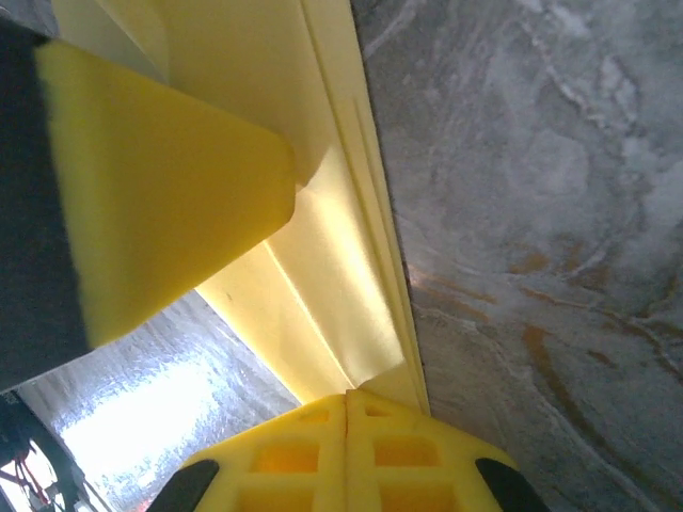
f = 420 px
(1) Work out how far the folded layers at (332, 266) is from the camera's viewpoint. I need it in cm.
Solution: About 8.4 cm.
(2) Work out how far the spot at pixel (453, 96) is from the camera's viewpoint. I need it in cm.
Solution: About 6.1 cm.
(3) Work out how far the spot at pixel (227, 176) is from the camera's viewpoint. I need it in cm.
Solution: About 6.2 cm.
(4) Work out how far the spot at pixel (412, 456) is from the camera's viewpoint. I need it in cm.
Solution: About 7.2 cm.
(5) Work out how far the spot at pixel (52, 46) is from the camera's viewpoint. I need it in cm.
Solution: About 4.2 cm.
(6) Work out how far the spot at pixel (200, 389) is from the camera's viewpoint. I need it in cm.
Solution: About 13.9 cm.
